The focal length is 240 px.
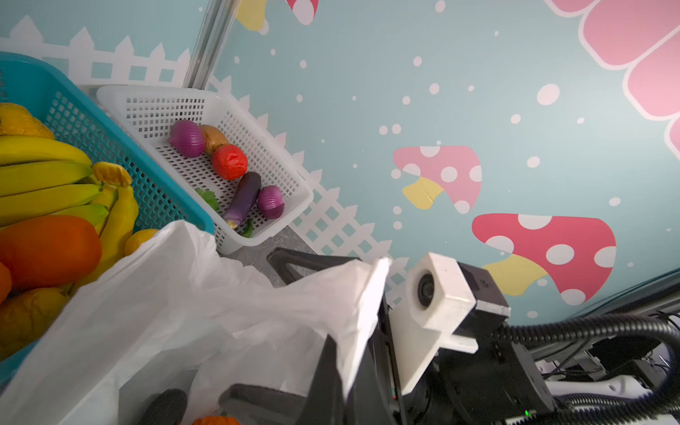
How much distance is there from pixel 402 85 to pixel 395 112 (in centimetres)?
4.7

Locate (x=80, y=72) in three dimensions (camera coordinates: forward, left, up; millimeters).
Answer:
(400, 445, 209)

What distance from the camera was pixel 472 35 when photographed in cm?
40.7

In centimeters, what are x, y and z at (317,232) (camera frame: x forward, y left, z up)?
(66.0, 7.4, -7.1)

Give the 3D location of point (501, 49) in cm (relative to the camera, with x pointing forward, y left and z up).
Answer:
(40.2, -26.6, 24.7)

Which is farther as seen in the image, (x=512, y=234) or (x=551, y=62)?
(x=512, y=234)

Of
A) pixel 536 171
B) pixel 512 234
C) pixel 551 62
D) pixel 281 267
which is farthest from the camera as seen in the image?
pixel 512 234

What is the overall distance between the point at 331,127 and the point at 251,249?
12.02 inches

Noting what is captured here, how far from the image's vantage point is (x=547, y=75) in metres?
0.396

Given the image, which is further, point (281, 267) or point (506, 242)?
point (506, 242)

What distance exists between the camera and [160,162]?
36.7 centimetres

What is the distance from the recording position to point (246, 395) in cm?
11.1

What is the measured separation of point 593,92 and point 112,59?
32.50 inches

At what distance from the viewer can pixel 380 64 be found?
1.528 ft

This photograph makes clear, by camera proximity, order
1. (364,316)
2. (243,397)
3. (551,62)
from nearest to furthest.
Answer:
(364,316) → (243,397) → (551,62)

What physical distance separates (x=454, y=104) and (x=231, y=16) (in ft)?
1.635

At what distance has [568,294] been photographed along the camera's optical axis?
52.0cm

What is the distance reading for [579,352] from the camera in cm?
52.5

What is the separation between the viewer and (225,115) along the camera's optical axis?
594 millimetres

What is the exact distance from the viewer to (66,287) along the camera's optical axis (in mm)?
265

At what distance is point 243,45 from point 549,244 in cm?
77.1

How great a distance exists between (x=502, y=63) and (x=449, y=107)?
0.324 feet

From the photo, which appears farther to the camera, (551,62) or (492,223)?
(492,223)
